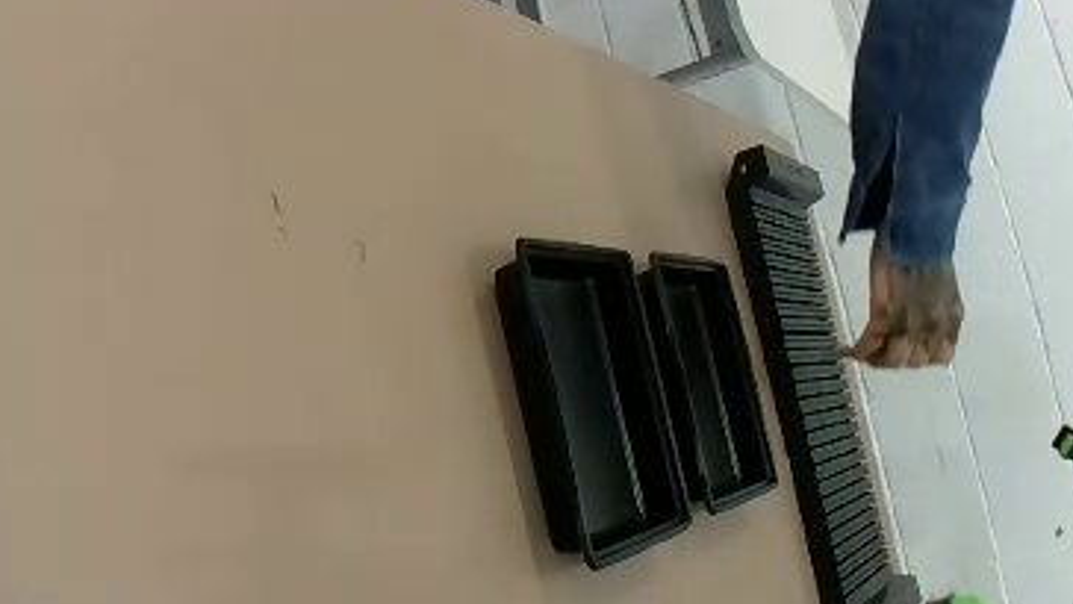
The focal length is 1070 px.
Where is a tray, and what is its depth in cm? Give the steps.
Position in the image: (591, 511)
Opposite edges: (557, 241), (626, 555)
Size in pixels = √((626 - 557)² + (555 - 241)²) = 321 px
True size ≈ 18.9 cm
Distance = focal length × true size / size in pixels = 1070 × 18.9 / 321 = 63.0 cm
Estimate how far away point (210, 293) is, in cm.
40.8
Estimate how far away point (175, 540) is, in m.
0.358
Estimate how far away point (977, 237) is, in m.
2.048
